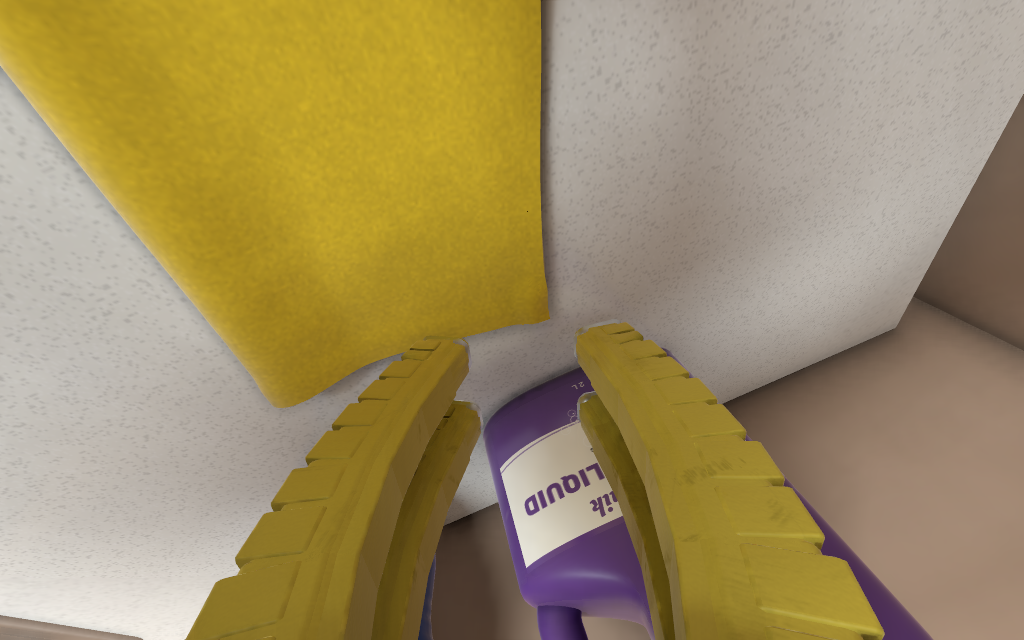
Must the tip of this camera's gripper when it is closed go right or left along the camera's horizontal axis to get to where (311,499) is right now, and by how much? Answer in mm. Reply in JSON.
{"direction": "left", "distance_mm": 47}

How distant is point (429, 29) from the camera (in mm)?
130

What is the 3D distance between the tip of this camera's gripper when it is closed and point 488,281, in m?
0.07

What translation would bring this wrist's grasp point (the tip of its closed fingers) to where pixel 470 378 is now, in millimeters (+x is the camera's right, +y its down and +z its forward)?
(-34, 15, 107)

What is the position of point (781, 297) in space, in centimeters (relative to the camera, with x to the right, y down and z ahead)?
(21.4, -1.8, 29.1)

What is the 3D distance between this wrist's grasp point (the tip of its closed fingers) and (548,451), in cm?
10.5

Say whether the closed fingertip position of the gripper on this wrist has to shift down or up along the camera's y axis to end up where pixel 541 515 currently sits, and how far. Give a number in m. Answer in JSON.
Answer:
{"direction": "down", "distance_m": 0.085}

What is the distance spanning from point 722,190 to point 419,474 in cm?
22.1

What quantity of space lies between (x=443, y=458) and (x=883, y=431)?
389 millimetres

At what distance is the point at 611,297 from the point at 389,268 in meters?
0.14

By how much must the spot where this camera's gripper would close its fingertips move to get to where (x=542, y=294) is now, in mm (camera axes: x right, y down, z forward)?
(12, -40, 62)

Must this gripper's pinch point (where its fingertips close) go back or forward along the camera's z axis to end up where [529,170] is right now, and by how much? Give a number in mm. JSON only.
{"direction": "forward", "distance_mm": 23}

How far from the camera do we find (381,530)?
0.249 feet

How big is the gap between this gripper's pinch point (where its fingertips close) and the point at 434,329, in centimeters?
8.0

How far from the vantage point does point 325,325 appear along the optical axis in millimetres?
185

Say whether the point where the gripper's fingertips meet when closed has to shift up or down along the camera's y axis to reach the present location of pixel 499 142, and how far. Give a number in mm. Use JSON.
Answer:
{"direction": "up", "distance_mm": 102}

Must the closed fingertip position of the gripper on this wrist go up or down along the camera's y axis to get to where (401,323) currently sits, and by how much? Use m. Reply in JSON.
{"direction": "up", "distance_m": 0.024}

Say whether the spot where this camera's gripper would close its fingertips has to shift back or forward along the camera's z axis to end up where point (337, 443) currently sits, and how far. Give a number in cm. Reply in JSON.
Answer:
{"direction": "back", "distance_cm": 5.4}

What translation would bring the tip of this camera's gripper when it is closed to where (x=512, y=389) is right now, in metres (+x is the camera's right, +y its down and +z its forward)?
(-0.005, 0.026, 0.126)

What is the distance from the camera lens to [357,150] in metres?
0.15
